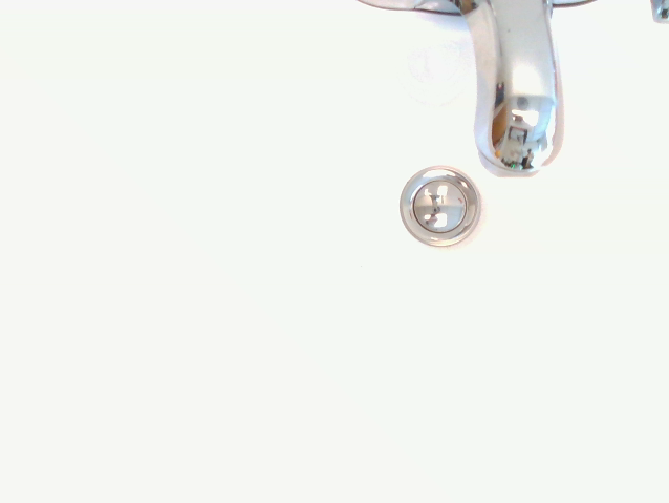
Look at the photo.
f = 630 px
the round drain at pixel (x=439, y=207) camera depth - 460mm
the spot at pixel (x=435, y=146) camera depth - 468mm
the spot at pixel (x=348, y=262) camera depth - 466mm
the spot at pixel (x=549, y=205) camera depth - 458mm
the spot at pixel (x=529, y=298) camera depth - 456mm
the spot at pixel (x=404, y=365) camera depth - 459mm
